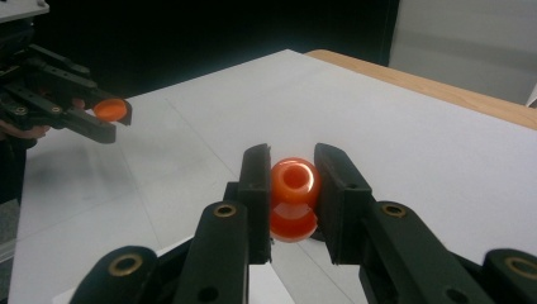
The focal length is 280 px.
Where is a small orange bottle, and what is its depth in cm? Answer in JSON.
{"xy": [295, 177], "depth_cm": 9.5}
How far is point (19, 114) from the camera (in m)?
0.213
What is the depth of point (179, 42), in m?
0.733
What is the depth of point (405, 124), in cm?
33.3
